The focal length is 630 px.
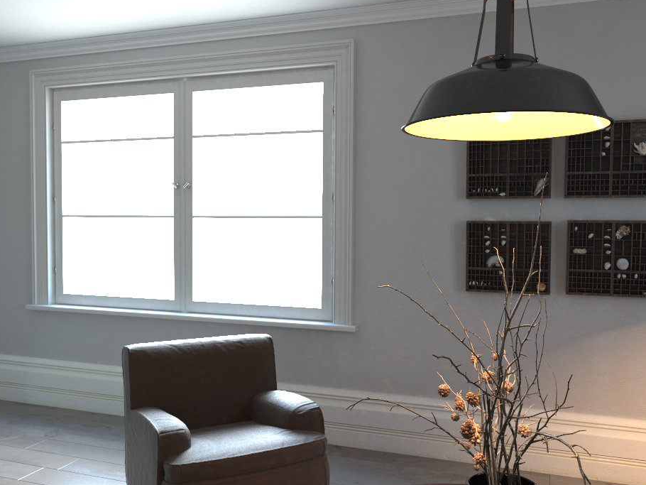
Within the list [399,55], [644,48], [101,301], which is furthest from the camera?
[101,301]

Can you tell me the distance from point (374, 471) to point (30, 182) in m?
3.32

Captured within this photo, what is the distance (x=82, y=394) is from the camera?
4.72m

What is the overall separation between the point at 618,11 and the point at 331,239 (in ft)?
6.85

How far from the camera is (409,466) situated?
3678 mm

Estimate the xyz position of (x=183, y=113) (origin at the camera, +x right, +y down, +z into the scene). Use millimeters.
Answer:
(-976, -904, 4417)

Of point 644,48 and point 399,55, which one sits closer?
point 644,48

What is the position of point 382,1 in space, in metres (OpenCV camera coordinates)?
(0.35, -1.43, 3.76)

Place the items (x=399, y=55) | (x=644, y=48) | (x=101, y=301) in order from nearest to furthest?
(x=644, y=48), (x=399, y=55), (x=101, y=301)

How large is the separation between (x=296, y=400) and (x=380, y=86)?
198 centimetres

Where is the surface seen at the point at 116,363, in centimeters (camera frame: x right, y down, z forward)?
(-152, 89, 464)

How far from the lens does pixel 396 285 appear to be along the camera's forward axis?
3.90 metres

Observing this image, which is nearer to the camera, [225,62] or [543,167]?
[543,167]

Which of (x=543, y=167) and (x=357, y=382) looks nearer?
(x=543, y=167)

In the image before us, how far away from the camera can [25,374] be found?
4889mm

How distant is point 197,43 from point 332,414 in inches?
104

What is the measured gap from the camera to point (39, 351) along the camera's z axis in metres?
4.89

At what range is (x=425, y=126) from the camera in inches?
67.7

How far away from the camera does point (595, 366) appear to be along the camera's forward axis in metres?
3.52

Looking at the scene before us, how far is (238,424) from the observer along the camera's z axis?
10.7 feet

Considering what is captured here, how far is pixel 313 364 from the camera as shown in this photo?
4103 mm

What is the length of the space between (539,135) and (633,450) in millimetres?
2461

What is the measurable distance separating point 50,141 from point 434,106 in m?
4.13
